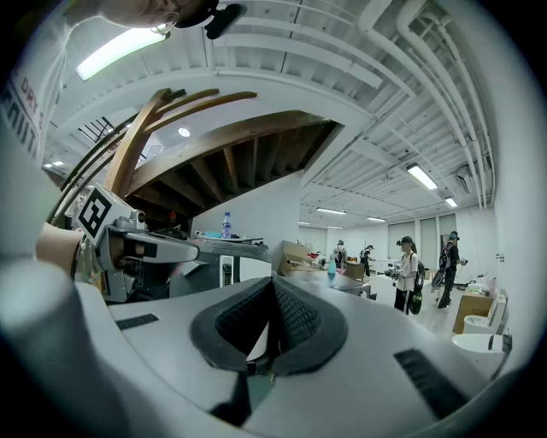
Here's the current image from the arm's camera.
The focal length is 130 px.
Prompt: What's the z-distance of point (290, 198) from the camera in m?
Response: 2.35

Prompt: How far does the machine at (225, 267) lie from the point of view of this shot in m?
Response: 0.69

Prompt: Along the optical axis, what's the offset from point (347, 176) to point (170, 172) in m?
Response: -1.79

